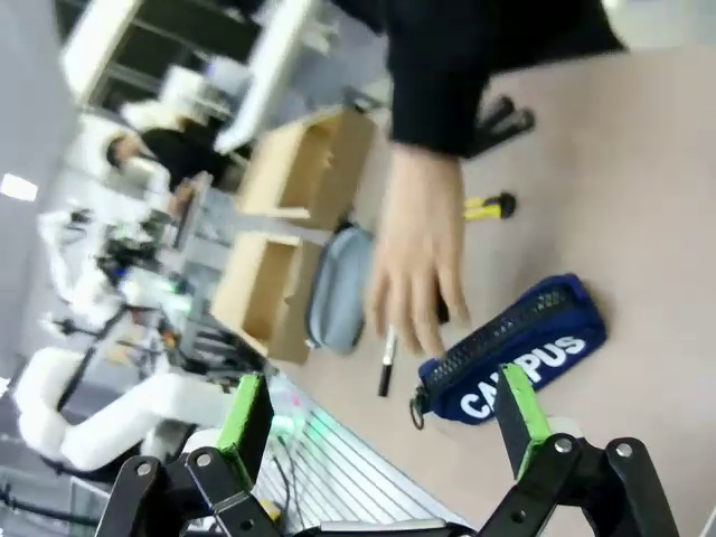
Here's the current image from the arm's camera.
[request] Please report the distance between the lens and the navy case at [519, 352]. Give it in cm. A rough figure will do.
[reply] ~36cm
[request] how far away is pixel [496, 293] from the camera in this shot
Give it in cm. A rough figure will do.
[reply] ~48cm
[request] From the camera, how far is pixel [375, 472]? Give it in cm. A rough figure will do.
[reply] ~74cm
